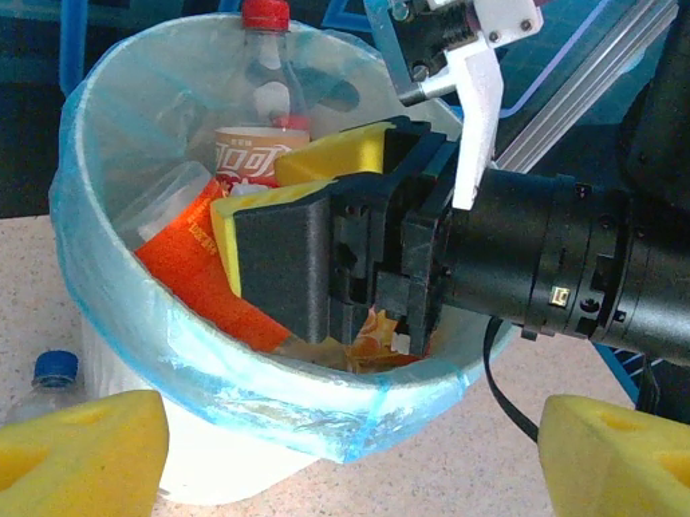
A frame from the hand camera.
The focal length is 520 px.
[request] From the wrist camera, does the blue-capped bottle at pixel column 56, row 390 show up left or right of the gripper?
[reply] I'm going with left.
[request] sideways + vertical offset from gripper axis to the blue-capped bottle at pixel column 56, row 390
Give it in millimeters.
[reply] You'd move 230 mm to the left and 222 mm down.
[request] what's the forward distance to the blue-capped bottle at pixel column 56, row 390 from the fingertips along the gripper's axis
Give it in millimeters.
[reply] Around 231 mm to go.
